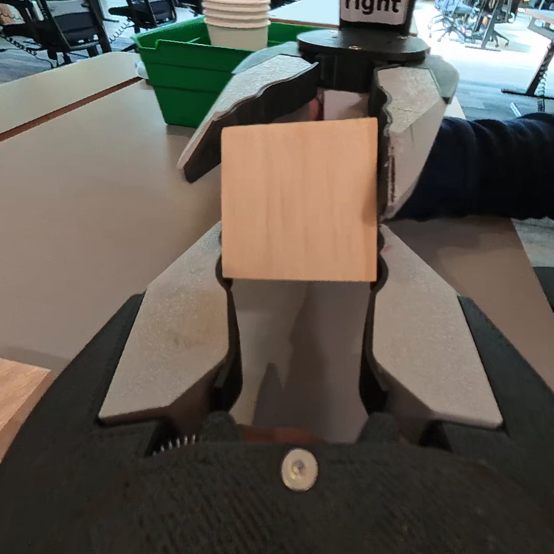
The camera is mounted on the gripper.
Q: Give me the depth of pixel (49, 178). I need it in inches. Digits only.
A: 13.2
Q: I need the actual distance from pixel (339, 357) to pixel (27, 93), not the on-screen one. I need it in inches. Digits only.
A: 24.7
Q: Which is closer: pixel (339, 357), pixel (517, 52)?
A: pixel (339, 357)
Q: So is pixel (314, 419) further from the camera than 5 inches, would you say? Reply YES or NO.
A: YES.
